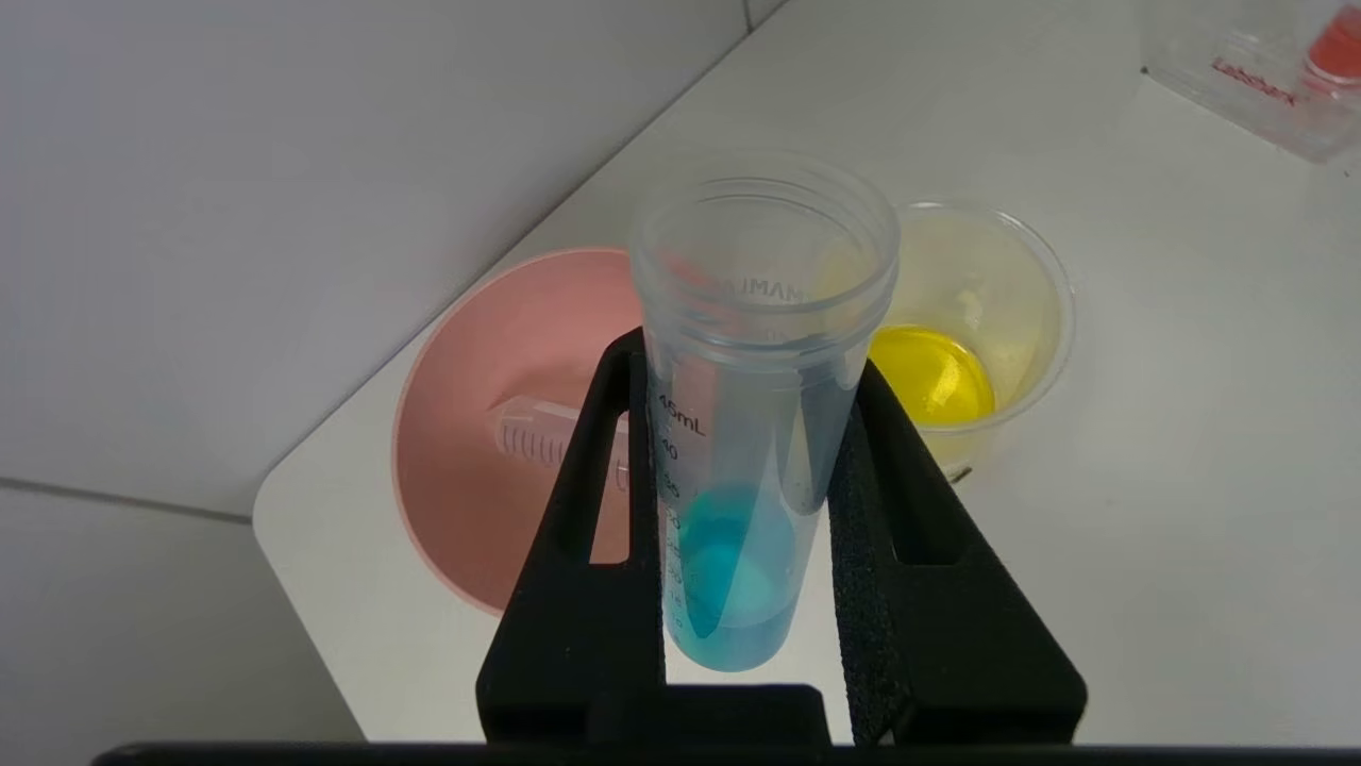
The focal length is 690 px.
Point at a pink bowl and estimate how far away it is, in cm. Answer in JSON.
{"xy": [517, 344], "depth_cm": 31.8}
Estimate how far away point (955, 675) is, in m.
0.07
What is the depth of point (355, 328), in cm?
34.5
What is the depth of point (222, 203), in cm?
25.6
